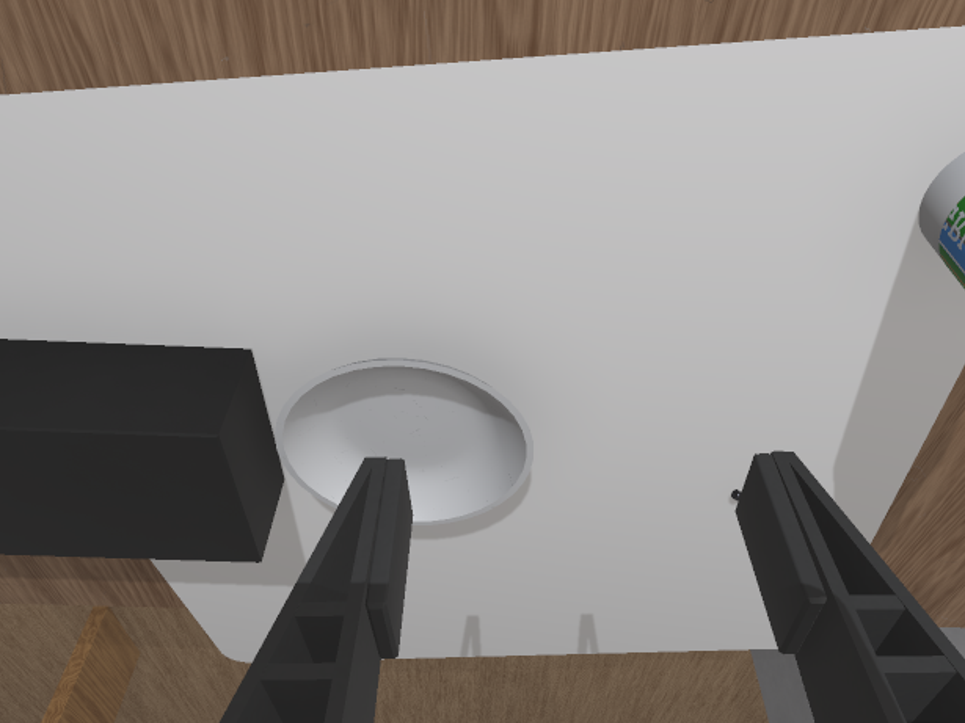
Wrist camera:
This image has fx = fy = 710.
How much more forward travel do the fingers need to be level with the box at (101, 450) (mm)? Roughly is fine. Answer in a sentence.

For the fingertips to be even with the box, the arm must advance 98 mm.

How much more forward travel do the fingers need to be level with the bowl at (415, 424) (mm)? Roughly is fine. Answer in a sentence.

For the fingertips to be even with the bowl, the arm must advance 138 mm.

How much more forward travel do the fingers need to be level with the surface at (391, 137) (mm)? Roughly is fine. Answer in a sentence.

For the fingertips to be even with the surface at (391, 137), the arm must advance 138 mm.

How much more forward travel do the fingers need to be level with the surface at (94, 319) (mm)? Roughly is fine. Answer in a sentence.

For the fingertips to be even with the surface at (94, 319), the arm must advance 142 mm.

The box, left or right of the fingertips, and how much (mm)? Roughly is fine. Answer in a sentence.

Measured left/right from the fingertips, the box sits 147 mm left.

Would a move to the left bring the gripper in line with the bowl? (Y/N)

Y

How should I move, left or right, to get my gripper in line with the surface at (391, 137)? Answer in a sentence.

To reach the surface at (391, 137), the hand has to go left.

